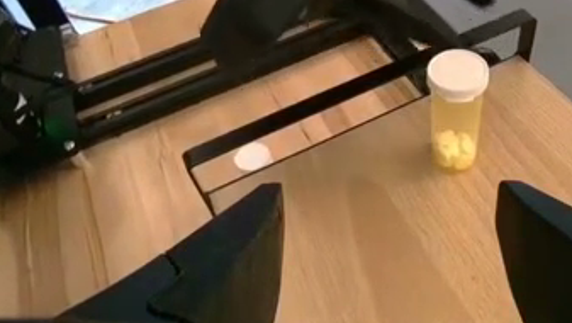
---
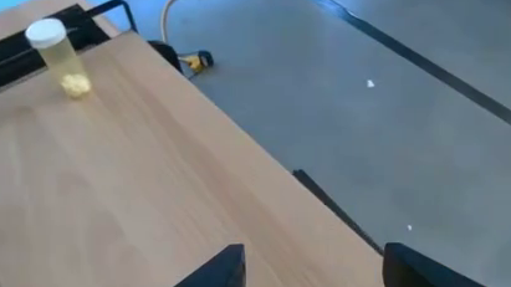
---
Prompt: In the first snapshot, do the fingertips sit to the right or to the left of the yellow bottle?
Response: Left.

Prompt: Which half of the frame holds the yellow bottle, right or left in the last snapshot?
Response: Left.

